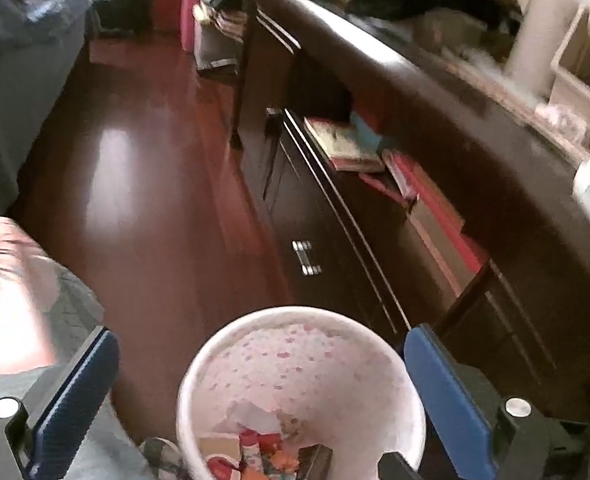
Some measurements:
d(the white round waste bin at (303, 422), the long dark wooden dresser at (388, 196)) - 415 mm
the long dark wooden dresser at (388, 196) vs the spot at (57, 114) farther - the spot at (57, 114)
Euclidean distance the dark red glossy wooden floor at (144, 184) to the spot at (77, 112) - 593 mm
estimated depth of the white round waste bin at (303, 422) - 490 mm
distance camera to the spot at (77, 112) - 1316 mm
